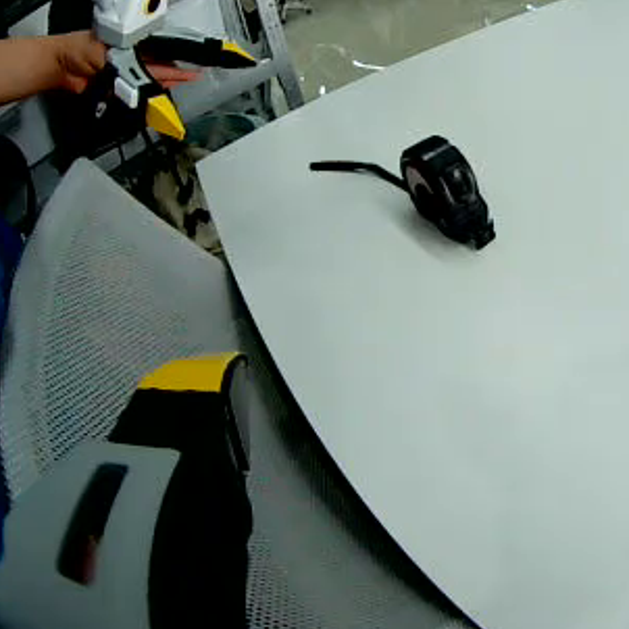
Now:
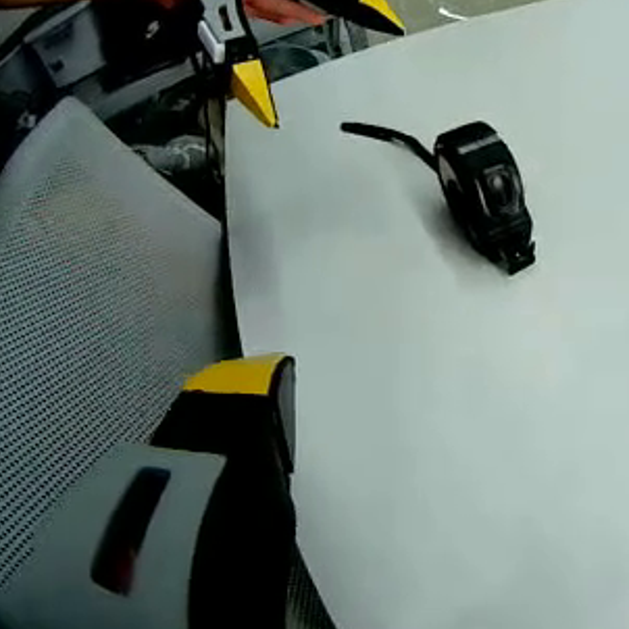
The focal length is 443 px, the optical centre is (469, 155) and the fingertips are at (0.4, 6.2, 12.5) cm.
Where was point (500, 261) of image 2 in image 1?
[468, 240]
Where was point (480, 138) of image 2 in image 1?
[437, 147]
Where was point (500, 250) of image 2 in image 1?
[468, 231]
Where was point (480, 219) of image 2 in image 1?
[447, 209]
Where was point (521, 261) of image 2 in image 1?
[485, 237]
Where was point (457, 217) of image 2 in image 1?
[425, 215]
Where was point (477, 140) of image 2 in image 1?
[435, 148]
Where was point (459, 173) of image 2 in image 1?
[426, 176]
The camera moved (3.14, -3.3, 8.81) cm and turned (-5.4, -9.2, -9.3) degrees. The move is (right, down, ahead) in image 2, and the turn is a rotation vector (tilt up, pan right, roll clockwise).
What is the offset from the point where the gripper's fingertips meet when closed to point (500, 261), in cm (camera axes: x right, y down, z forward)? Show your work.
In image 1: (468, 240)
Lens distortion: small
With the camera's turn undone = (468, 240) rotated by (5.4, 9.2, 9.3) degrees = (529, 203)
Shift in y = 203 - 261 = -58 px
Pixels from centre = 203 - 155 = 48 px
Depth = (focal length × move down - pixels from centre × move ahead) / shift = (443 × (-3.3) - 48 × 8.81) / (-58) = (-1461.9 - 422.88) / (-58) = -1884.78 / (-58) = 32.5 cm
Right of the camera ≈ 2.3 cm
Down from the camera ≈ 8.0 cm
Offset = (right, down, depth) - fingertips = (2.3, 8.0, 32.5) - (0.4, 6.2, 12.5) = (1.9, 1.8, 20.0) cm
Between the fingers? no
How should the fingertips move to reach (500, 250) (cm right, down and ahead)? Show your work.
In image 1: (468, 231)
Lens distortion: small
With the camera's turn undone = (468, 231) rotated by (5.4, 9.2, 9.3) degrees = (530, 194)
Shift in y = 194 - 250 = -56 px
Pixels from centre = 194 - 155 = 39 px
Depth = (focal length × move down - pixels from centre × move ahead) / shift = (443 × (-3.3) - 39 × 8.81) / (-56) = (-1461.9 - 343.59) / (-56) = -1805.49 / (-56) = 32.2 cm
Right of the camera ≈ 2.3 cm
Down from the camera ≈ 7.1 cm
Offset = (right, down, depth) - fingertips = (2.3, 7.1, 32.2) - (0.4, 6.2, 12.5) = (1.9, 0.9, 19.7) cm
Between the fingers? no
